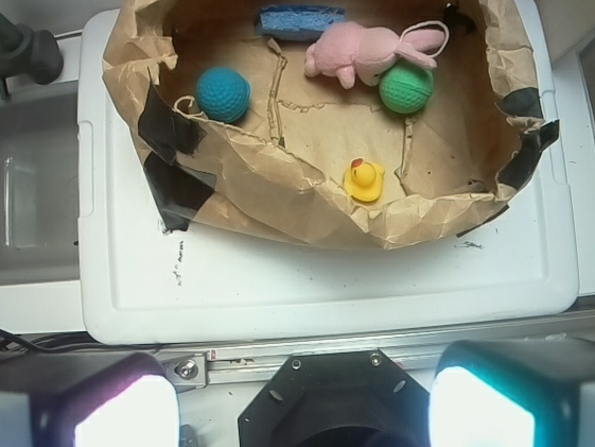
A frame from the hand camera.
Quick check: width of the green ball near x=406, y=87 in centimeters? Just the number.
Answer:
4.0
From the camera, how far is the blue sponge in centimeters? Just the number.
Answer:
26.9
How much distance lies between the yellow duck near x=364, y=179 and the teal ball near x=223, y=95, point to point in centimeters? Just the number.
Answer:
12.2
